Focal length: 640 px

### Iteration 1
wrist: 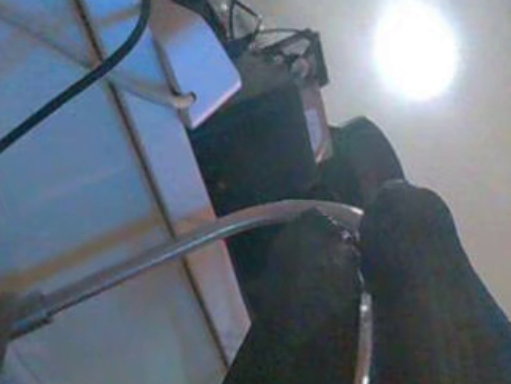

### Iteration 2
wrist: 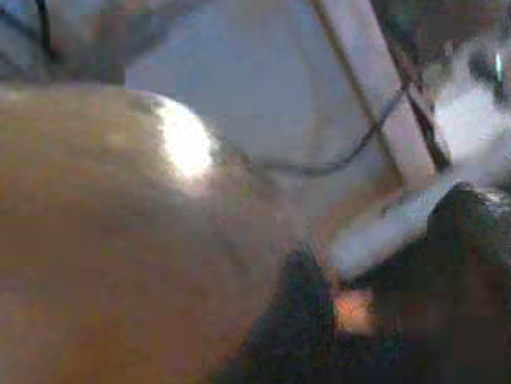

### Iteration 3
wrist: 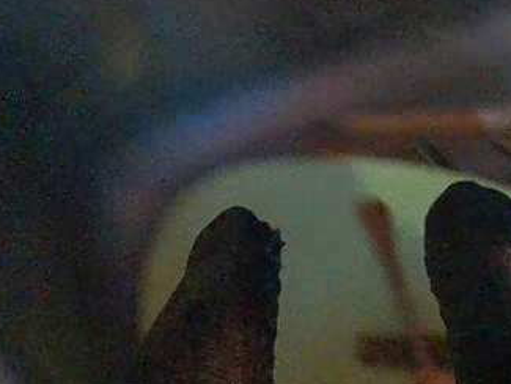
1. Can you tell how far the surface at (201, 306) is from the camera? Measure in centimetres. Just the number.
7.4
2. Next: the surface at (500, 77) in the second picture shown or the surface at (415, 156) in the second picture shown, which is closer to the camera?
surface at (500, 77) in the second picture shown
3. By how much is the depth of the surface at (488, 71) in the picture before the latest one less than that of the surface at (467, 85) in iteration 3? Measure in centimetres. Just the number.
13.5
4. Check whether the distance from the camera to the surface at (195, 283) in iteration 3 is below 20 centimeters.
yes
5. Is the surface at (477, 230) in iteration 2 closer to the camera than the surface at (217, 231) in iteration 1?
yes
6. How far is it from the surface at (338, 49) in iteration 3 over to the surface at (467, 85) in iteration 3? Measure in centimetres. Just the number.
10.0
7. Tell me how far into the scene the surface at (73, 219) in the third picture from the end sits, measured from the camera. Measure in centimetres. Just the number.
45.6
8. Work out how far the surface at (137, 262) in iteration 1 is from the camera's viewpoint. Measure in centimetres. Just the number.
42.7
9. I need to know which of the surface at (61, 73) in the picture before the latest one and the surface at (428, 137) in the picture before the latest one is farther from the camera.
surface at (428, 137) in the picture before the latest one
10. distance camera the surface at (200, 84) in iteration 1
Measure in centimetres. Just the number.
39.6
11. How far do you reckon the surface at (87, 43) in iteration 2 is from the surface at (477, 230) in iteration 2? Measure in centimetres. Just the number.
37.2
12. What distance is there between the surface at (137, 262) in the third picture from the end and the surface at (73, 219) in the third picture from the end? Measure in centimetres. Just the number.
6.3
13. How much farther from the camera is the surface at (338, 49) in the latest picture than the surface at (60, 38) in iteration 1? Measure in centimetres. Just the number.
6.6
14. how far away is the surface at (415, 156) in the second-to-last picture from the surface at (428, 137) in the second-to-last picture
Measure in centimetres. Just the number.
2.7
